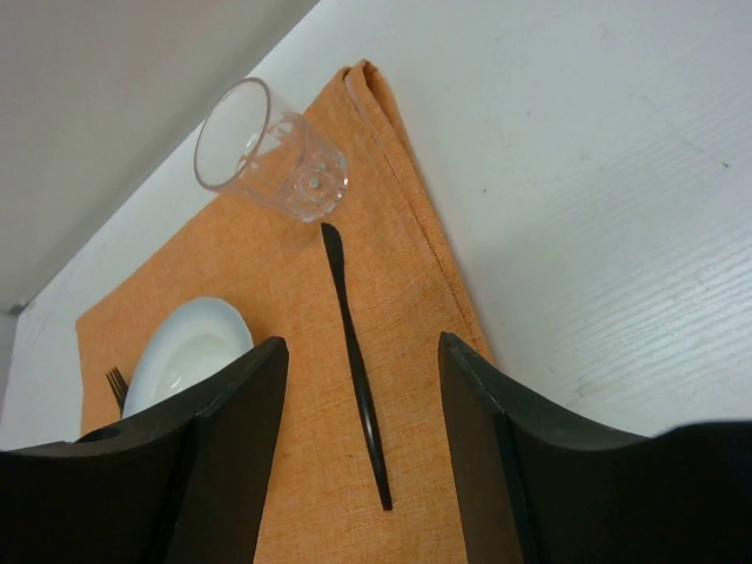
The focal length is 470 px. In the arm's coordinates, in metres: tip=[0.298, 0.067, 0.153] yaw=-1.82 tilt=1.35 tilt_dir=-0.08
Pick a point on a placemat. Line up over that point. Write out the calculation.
Placemat: at (252, 257)
Where the gripper would land: (518, 399)
Gap right in the picture ~ -0.216 m
Gap up in the picture ~ 0.148 m
Picture right, in the arm's axes = (cos(yaw), sin(yaw)) = (cos(-1.82), sin(-1.82)) = (-0.247, -0.969)
Picture up, in the arm's axes = (-sin(yaw), cos(yaw)) = (0.969, -0.247)
Move = gap right * picture right + gap up * picture up = -0.216 * (-0.247, -0.969) + 0.148 * (0.969, -0.247) = (0.197, 0.173) m
Goal = tip + move = (0.298, 0.067) + (0.197, 0.173) = (0.495, 0.240) m
Distance to move = sqrt(0.197**2 + 0.173**2) = 0.262 m
Lined up before moving (within 0.02 m)? 0.262 >= 0.02, so no
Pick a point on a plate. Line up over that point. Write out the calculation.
Plate: at (205, 334)
Where the gripper would land: (518, 399)
Gap right in the picture ~ -0.238 m
Gap up in the picture ~ 0.078 m
Picture right, in the arm's axes = (cos(yaw), sin(yaw)) = (cos(-1.82), sin(-1.82)) = (-0.247, -0.969)
Picture up, in the arm's axes = (-sin(yaw), cos(yaw)) = (0.969, -0.247)
Move = gap right * picture right + gap up * picture up = -0.238 * (-0.247, -0.969) + 0.078 * (0.969, -0.247) = (0.134, 0.211) m
Goal = tip + move = (0.298, 0.067) + (0.134, 0.211) = (0.432, 0.278) m
Distance to move = sqrt(0.134**2 + 0.211**2) = 0.250 m
Lined up before moving (within 0.02 m)? 0.250 >= 0.02, so no
